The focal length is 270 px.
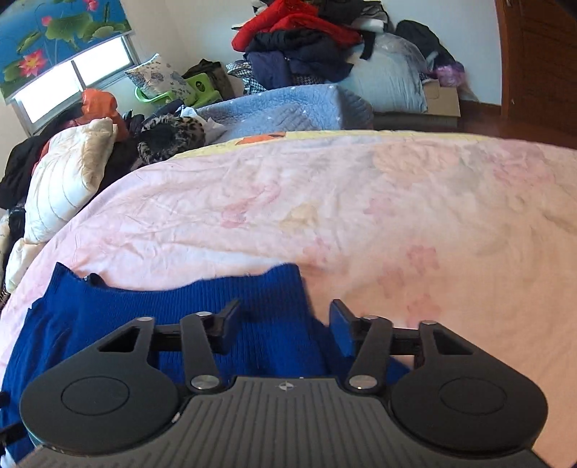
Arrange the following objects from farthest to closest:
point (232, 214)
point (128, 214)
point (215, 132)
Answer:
1. point (215, 132)
2. point (128, 214)
3. point (232, 214)

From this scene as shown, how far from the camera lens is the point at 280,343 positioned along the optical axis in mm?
132

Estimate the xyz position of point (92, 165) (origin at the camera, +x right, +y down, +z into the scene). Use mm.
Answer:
(-392, -153, 428)

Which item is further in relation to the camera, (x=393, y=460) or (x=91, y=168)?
(x=91, y=168)

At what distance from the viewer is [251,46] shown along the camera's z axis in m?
1.150

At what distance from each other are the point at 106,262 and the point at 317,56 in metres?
1.236

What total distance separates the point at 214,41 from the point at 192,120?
80.14 inches

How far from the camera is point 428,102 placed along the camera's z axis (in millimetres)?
1201

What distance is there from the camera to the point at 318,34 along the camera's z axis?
39.75 inches

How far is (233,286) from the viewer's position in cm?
18.1

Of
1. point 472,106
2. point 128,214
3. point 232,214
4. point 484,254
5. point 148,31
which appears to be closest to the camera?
point 484,254

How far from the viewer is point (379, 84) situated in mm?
1167

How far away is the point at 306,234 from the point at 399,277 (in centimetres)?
8.2

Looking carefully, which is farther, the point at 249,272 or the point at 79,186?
the point at 79,186

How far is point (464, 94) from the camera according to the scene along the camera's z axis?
1.264 metres

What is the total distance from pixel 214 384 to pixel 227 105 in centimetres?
68.1

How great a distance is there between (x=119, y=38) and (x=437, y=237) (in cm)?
254.6

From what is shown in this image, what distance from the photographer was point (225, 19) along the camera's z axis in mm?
1617

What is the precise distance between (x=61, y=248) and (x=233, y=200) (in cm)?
34.7

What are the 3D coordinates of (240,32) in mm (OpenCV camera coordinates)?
(-261, -1205, 1188)

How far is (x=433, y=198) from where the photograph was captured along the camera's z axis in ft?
0.660

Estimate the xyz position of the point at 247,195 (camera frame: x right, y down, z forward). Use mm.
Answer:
(-40, -48, 279)

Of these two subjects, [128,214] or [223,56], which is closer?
[128,214]
